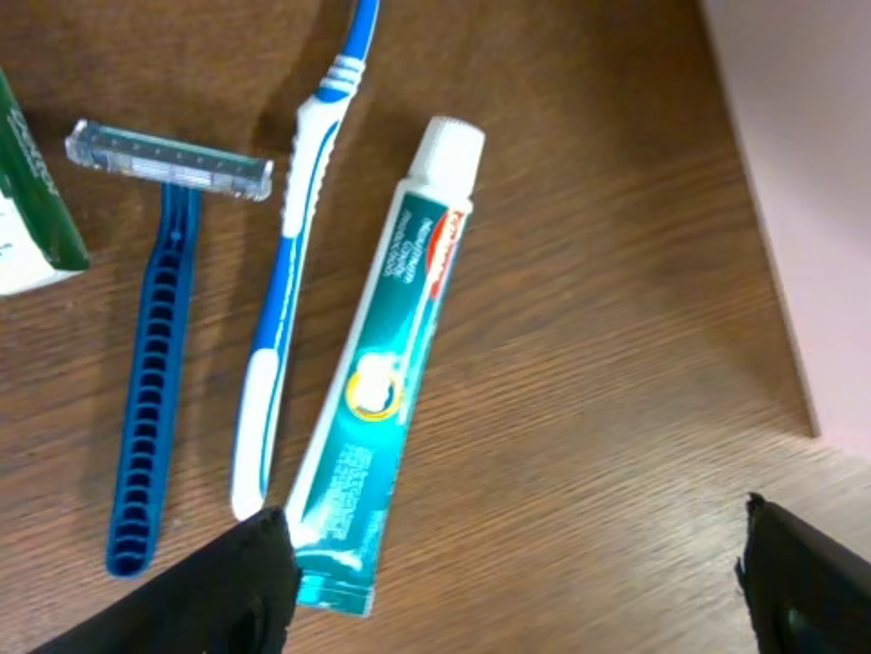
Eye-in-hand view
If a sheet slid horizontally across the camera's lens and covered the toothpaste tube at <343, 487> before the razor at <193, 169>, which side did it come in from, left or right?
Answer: right
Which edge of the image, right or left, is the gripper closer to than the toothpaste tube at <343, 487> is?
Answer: right
